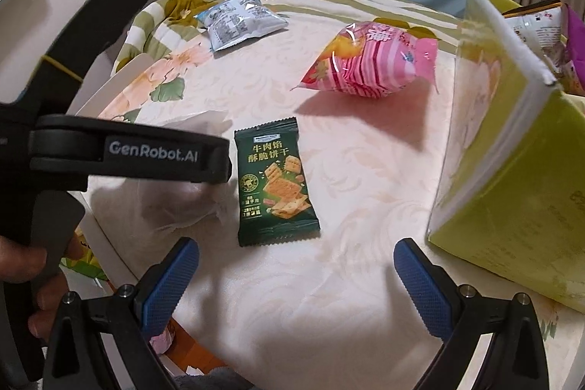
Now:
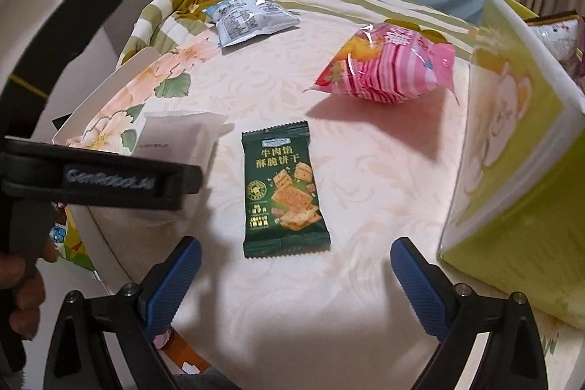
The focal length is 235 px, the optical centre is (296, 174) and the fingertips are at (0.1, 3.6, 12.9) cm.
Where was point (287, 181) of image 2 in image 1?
[277, 173]
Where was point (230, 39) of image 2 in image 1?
[221, 44]
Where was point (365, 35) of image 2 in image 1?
[349, 33]
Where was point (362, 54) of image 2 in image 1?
[346, 51]
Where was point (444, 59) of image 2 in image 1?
[426, 52]
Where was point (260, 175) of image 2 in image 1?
[252, 169]
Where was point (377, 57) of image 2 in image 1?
[360, 53]
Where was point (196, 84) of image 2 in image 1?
[190, 87]
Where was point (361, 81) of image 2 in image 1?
[345, 77]
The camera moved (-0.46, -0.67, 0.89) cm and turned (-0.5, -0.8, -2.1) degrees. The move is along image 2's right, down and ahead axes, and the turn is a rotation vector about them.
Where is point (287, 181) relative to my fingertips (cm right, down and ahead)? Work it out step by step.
In image 1: (277, 173)
Lens distortion: small
Without the rotation = (277, 173) rotated by (0.5, 0.8, 2.1) degrees = (280, 170)
Disparity in y = 170 - 181 = -11 px
Pixels from centre = 170 - 174 = -4 px
Depth = (focal length * move down - pixels from centre * move ahead) / disparity = (235 * (-0.67) - (-4) * 0.89) / (-11) = (-157.45 - (-3.56)) / (-11) = -153.89 / (-11) = 14.0 cm
Right of the camera = (x - centre x) * depth / focal length = (287 - 296) * 14.0 / 235 = -0.5 cm
Down from the camera = (y - centre y) * depth / focal length = (181 - 174) * 14.0 / 235 = 0.4 cm
Offset = (right, down, depth) - fingertips = (-0.5, 0.4, 14.0) - (0.1, 3.6, 12.9) = (-0.6, -3.2, 1.1) cm
Between the fingers? no
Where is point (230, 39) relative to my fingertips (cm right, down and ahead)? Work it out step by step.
In image 1: (221, 44)
Lens distortion: too large to triangulate
Depth: about 25.4 cm
Right of the camera: about -8.3 cm
Down from the camera: about -17.0 cm
Offset = (right, down, depth) - fingertips = (-8.3, -17.0, 25.4) - (0.1, 3.6, 12.9) = (-8.4, -20.6, 12.5) cm
Between the fingers? no
